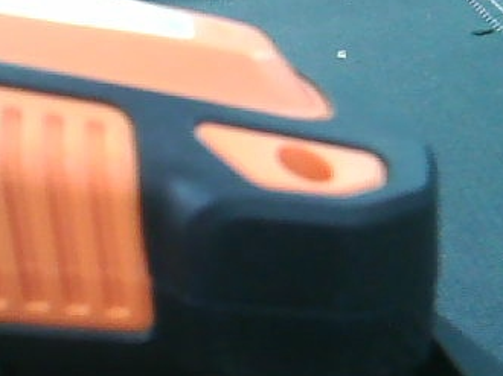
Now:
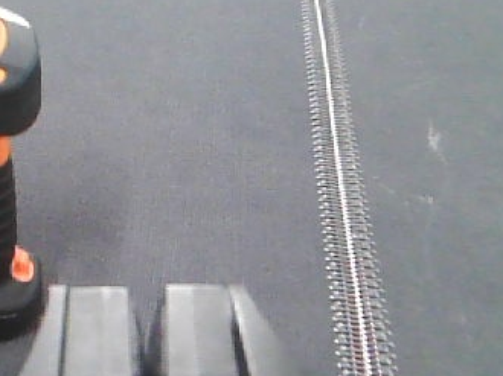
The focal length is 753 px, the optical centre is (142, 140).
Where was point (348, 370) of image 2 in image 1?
out of view
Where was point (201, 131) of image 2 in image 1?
[486, 263]
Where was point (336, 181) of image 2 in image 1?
out of view
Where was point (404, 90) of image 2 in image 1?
out of view
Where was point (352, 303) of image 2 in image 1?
out of view
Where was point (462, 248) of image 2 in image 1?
out of view
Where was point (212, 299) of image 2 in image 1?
out of view
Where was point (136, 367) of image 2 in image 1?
out of view
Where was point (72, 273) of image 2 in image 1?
out of view
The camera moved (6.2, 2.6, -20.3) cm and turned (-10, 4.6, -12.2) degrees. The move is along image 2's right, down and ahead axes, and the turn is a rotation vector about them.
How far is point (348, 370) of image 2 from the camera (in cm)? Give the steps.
Match in image 1: out of view, so can't triangulate
Depth by eye ≈ 36.5 cm
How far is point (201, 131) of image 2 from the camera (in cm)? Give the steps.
Match in image 1: (486, 263)
Lens distortion: small
Corrected for the turn = (486, 263) rotated by (10, -4.6, 12.2) degrees = (392, 190)
Parallax in x = 392 − 201 = 191 px
Pixels from centre = 392 − 142 = 250 px
Depth = (focal length × move right − pixels from centre × move ahead) ÷ parallax = (753 × 6.2 − 250 × (-20.3)) ÷ 191 = (4668.6 − (-5075)) ÷ 191 = 9743.6 ÷ 191 = 51.0 cm
